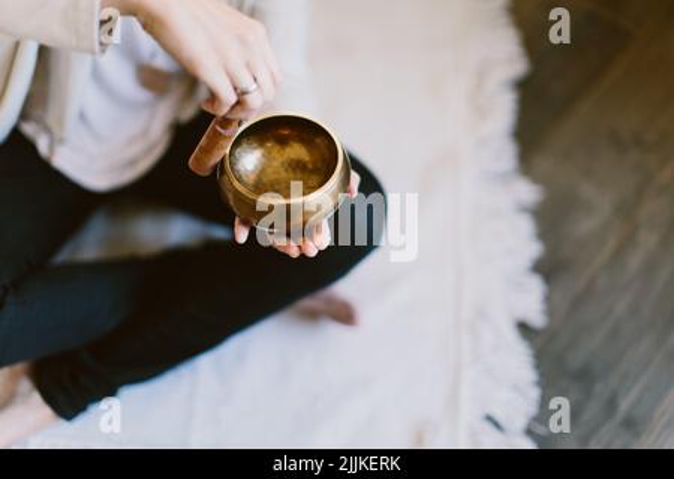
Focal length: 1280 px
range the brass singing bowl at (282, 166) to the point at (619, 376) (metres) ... 0.6
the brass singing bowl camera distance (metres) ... 1.2
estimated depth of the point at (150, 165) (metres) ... 1.4
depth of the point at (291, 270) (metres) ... 1.4
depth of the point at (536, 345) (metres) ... 1.5
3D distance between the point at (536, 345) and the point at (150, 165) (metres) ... 0.5
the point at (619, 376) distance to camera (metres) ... 1.5
